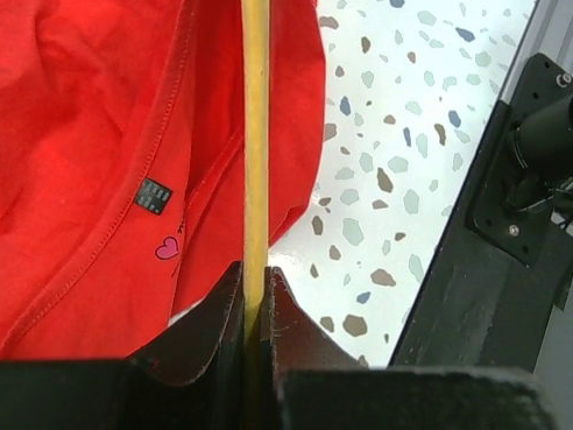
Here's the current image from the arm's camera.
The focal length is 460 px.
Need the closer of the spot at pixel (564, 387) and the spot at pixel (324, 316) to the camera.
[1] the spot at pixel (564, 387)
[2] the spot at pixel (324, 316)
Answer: 2
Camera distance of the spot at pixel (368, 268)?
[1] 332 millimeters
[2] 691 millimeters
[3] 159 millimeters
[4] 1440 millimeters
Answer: 1
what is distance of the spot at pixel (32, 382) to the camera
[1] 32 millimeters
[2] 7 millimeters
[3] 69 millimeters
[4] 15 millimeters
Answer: 1
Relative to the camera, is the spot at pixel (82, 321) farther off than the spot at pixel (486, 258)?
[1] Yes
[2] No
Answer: 2
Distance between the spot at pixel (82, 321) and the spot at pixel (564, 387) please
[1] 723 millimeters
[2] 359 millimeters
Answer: 2
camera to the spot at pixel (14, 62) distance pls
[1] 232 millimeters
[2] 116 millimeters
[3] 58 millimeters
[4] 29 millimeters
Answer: 1
